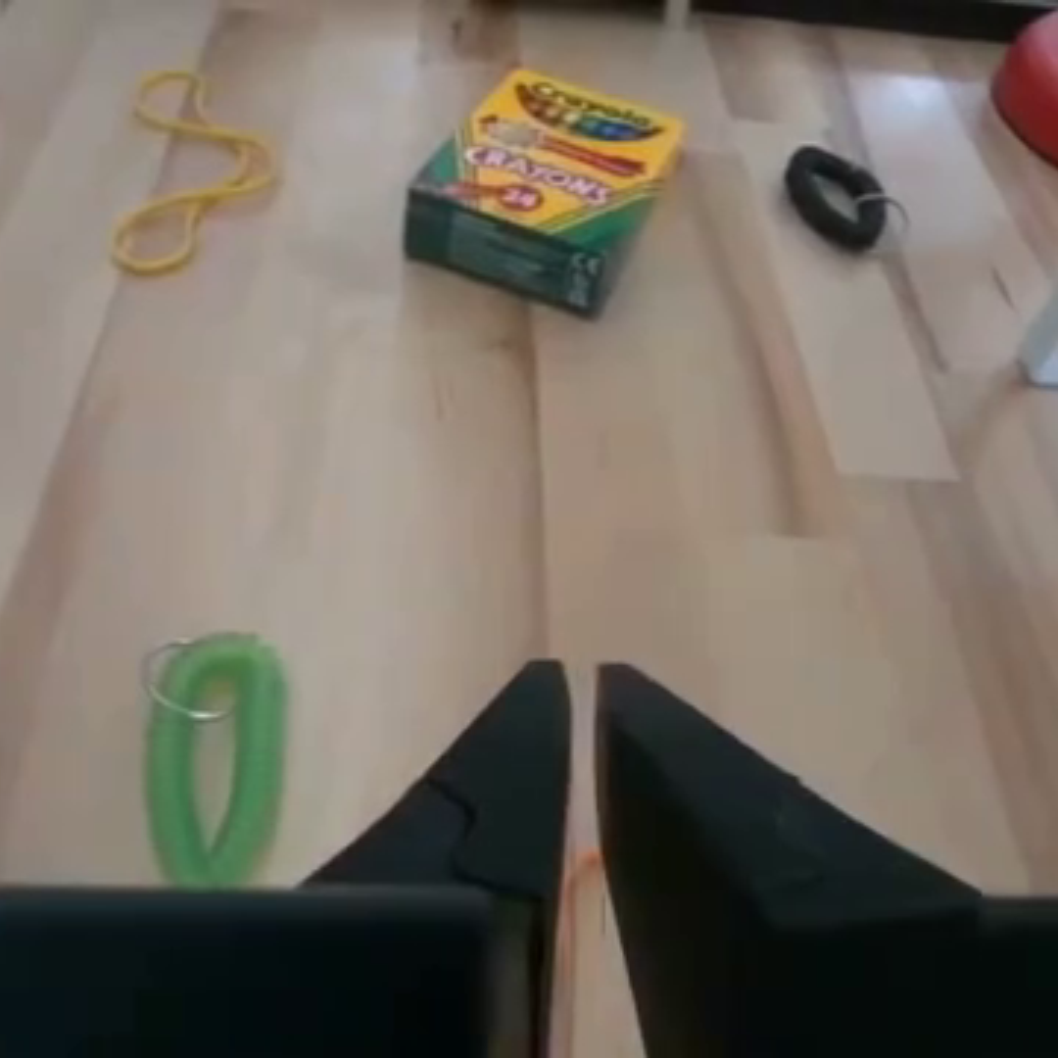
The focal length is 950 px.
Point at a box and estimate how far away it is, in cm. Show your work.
Pixel: (533, 189)
Opposite edges: (440, 153), (641, 220)
Size in pixels = √((641 - 440)² + (220 - 153)²) = 212 px
True size ≈ 7.4 cm
Distance = focal length × true size / size in pixels = 950 × 7.4 / 212 = 33.2 cm
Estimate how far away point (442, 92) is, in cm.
40.8
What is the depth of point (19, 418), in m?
0.277
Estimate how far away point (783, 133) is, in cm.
41.8
